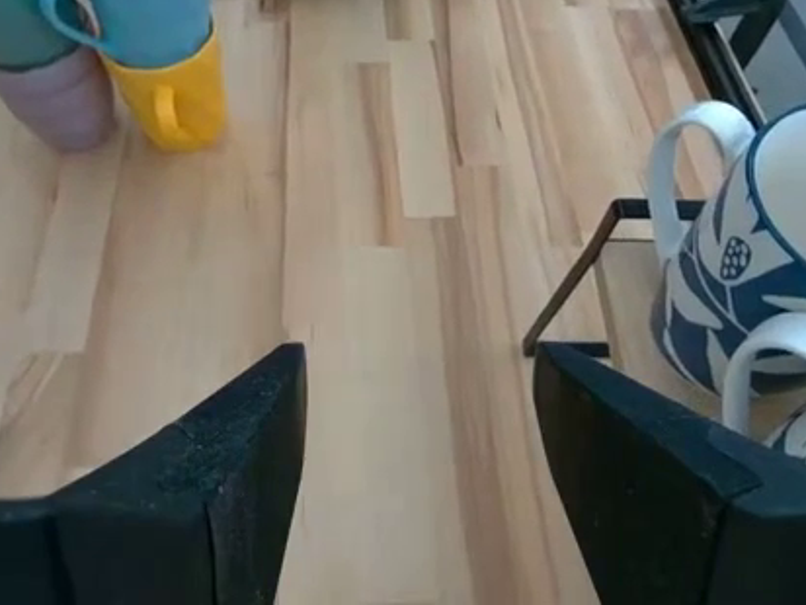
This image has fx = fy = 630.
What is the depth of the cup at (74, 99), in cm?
45.8
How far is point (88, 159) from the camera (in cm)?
52.8
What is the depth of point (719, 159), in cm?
53.8
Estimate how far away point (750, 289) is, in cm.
21.0
